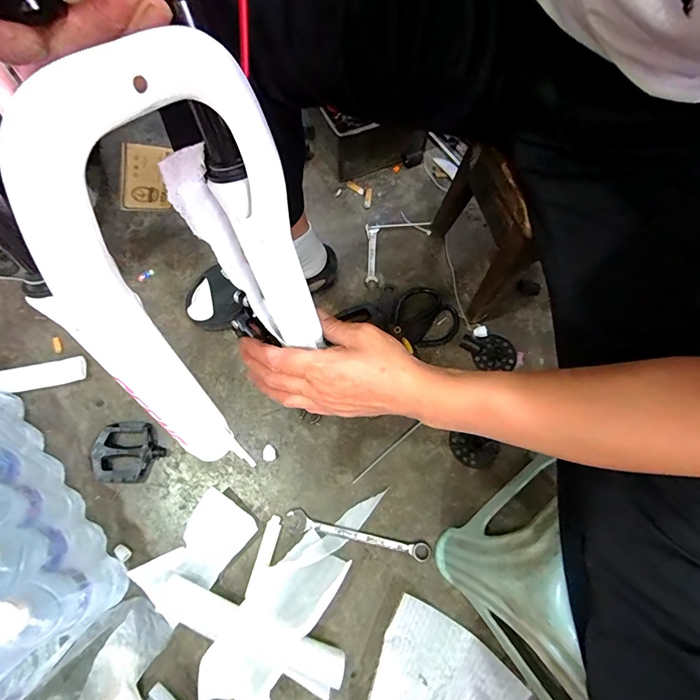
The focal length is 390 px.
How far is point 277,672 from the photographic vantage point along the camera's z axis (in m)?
0.460

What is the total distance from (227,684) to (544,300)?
74.6cm

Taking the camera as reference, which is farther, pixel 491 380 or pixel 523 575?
pixel 523 575

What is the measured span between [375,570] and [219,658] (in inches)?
8.78

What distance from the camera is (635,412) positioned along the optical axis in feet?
0.888

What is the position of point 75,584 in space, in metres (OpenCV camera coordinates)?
(-0.306, 0.260, 0.430)

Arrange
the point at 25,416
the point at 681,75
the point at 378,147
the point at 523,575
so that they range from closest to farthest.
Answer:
the point at 681,75 → the point at 523,575 → the point at 25,416 → the point at 378,147

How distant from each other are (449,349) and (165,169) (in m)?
0.548

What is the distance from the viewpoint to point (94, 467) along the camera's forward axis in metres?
0.582

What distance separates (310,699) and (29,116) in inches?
25.97

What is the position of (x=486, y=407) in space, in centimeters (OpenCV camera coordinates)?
(10.7, 4.4, 31.0)

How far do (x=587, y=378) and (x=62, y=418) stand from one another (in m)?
0.731

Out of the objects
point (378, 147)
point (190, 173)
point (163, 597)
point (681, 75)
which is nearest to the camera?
point (190, 173)

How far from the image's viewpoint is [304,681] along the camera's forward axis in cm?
51.0

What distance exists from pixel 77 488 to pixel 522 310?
0.792m

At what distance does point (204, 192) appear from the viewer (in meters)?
0.262

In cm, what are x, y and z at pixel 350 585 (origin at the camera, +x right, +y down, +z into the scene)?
(0.0, 33.3, 56.0)

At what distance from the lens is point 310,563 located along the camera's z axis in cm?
54.3

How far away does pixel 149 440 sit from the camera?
60.4cm

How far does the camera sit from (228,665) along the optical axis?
0.474 m

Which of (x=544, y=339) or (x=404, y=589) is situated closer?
(x=404, y=589)

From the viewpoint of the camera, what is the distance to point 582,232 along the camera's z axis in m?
0.383

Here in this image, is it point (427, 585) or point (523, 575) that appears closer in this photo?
point (523, 575)
